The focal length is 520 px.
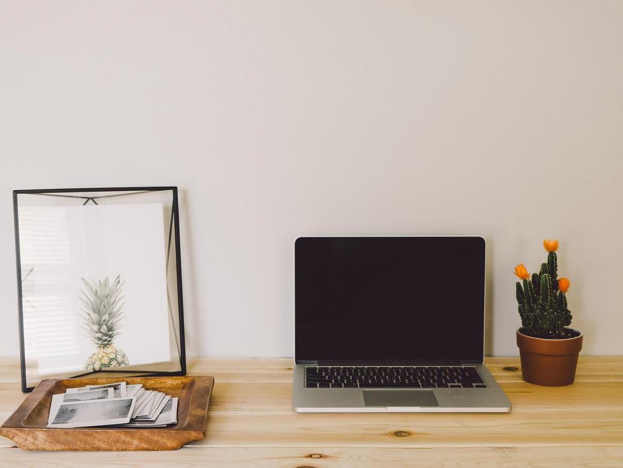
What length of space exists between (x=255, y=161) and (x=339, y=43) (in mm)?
316

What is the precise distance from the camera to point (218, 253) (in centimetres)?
119

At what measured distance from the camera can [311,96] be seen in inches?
45.0

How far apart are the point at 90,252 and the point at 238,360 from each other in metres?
0.41

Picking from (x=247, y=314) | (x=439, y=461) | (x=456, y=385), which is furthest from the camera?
(x=247, y=314)

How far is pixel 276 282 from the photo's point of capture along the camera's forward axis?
1.20 metres

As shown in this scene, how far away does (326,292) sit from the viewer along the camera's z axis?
1.12m

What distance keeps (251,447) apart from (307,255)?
1.37 feet

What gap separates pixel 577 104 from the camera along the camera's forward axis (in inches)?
45.1

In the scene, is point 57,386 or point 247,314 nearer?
point 57,386

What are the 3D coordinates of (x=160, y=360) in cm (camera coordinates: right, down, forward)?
(-34, 28, 115)

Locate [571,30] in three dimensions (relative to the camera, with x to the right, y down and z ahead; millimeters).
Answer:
(564, -442, 1124)

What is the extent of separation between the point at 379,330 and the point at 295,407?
0.27 metres

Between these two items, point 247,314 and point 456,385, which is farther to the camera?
point 247,314

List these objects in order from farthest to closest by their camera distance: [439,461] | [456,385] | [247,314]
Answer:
[247,314] > [456,385] > [439,461]

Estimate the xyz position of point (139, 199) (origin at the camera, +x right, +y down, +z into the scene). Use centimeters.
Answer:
(-38, -8, 114)

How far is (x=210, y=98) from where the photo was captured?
1.15m

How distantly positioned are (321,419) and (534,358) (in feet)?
1.51

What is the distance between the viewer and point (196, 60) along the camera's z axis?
114 centimetres

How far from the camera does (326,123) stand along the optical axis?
115cm

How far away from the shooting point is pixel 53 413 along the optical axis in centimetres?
91

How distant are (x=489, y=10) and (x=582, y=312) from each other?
0.71 meters

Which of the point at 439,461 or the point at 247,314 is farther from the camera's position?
the point at 247,314
